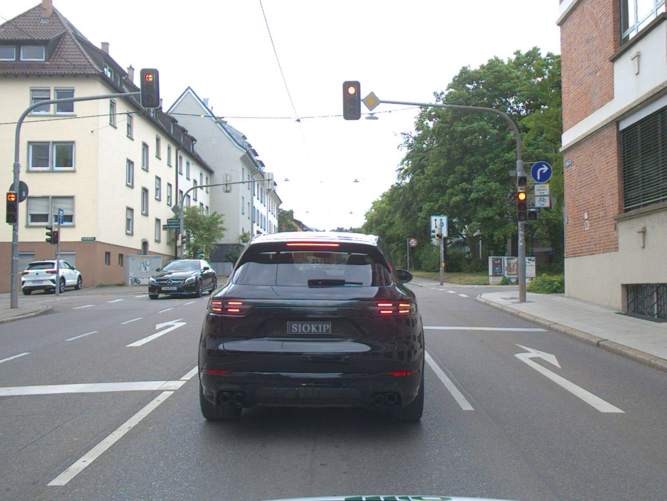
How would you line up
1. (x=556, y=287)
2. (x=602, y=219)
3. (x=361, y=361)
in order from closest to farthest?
(x=361, y=361) → (x=602, y=219) → (x=556, y=287)

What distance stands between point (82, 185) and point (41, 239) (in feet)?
11.7

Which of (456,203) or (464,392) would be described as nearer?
(464,392)

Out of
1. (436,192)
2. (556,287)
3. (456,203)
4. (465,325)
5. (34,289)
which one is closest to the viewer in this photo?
(465,325)

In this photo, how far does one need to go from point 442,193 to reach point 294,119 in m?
18.2

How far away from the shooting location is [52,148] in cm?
3771

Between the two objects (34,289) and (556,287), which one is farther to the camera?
(34,289)

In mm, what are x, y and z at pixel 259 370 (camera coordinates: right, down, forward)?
(-576, 887, 5290)

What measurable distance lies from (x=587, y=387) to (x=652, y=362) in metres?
2.30

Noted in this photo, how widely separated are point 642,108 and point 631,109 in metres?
0.30

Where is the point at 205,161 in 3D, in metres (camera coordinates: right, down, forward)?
(-13.01, -8.59, 68.95)

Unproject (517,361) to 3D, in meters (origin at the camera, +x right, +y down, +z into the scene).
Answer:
(2.66, 1.53, 9.65)

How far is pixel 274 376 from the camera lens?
5.29 m

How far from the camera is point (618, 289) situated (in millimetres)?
15919

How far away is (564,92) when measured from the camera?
19735 millimetres

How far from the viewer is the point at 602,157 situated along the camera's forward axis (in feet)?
55.4

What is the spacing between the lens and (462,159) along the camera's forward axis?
43.8 meters

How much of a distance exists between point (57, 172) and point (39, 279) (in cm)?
747

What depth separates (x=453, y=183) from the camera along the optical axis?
42056mm

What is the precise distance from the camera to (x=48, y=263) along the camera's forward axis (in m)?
33.0

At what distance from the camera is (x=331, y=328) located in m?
5.28

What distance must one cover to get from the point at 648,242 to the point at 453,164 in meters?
31.6

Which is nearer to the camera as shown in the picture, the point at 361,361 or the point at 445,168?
the point at 361,361
